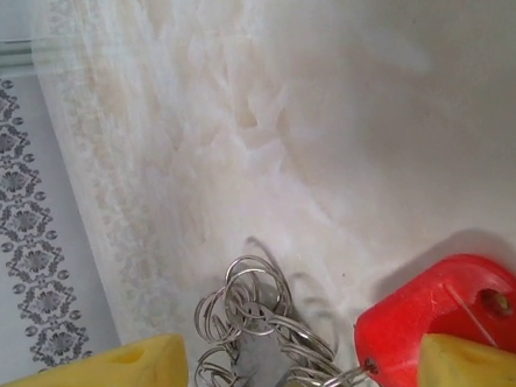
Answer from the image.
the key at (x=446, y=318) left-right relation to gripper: right
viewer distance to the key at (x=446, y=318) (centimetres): 8.7
